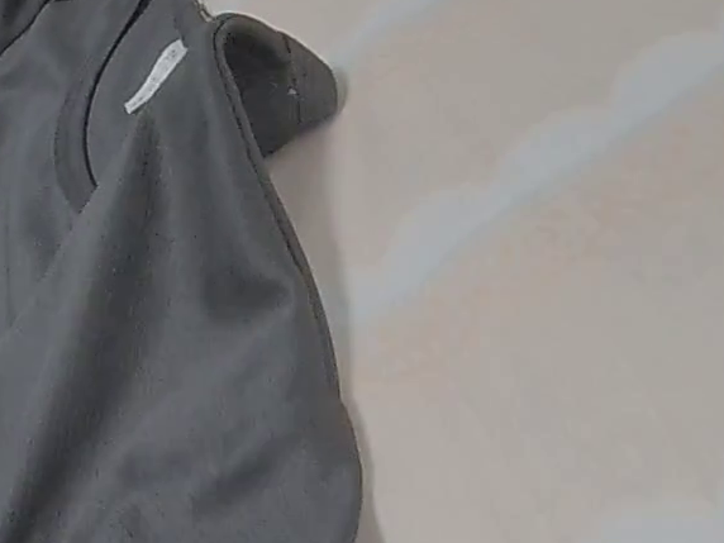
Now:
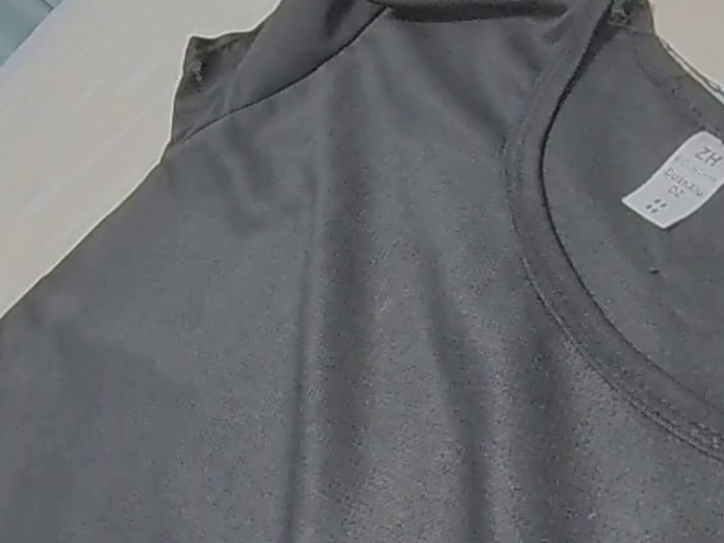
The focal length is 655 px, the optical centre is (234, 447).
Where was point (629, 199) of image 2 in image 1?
[128, 103]
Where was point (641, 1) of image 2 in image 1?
out of view
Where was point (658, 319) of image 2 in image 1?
[118, 185]
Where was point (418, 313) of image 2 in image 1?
[2, 223]
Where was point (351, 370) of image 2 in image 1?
out of view
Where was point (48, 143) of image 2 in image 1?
out of view
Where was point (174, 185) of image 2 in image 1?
out of view
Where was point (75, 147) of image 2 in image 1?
out of view
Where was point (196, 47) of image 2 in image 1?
out of view
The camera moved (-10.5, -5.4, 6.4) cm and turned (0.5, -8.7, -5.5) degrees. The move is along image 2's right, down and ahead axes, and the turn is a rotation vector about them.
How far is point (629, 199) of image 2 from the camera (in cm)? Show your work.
In image 1: (128, 103)
Lens distortion: too large to triangulate
Estimated depth: about 16.2 cm
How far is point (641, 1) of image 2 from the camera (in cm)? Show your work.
In image 1: out of view, so can't triangulate
Estimated depth: about 18.0 cm
